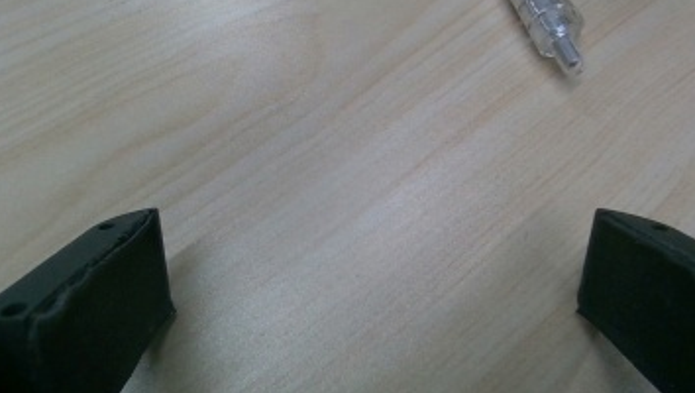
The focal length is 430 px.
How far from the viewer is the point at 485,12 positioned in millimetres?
144

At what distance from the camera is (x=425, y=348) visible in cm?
9.7

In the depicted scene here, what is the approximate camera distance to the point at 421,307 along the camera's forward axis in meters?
0.101

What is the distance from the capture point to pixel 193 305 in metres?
0.099

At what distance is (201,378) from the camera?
0.302 feet

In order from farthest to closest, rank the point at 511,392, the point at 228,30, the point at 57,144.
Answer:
the point at 228,30 → the point at 57,144 → the point at 511,392

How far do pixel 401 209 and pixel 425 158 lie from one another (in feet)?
0.056

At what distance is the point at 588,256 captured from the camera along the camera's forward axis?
0.086 meters

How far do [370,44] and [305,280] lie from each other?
79mm

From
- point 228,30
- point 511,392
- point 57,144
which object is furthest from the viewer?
point 228,30

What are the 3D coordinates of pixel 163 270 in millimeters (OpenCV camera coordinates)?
(-36, 15, 83)

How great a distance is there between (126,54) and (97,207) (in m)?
0.053

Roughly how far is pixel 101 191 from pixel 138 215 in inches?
1.68

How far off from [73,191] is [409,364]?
0.096 meters

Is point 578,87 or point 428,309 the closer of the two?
point 428,309

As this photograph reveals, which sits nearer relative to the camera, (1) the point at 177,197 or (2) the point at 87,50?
(1) the point at 177,197

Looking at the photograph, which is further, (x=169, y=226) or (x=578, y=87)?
(x=578, y=87)

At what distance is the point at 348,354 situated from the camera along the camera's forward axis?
0.095 m

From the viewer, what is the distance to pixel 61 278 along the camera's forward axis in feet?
0.192

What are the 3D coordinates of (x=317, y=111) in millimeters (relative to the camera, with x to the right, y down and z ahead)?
(-9, -25, 124)

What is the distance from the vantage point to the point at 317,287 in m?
0.102

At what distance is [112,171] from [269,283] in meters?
0.054

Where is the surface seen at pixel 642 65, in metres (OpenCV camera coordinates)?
(0.092, -0.041, 0.136)
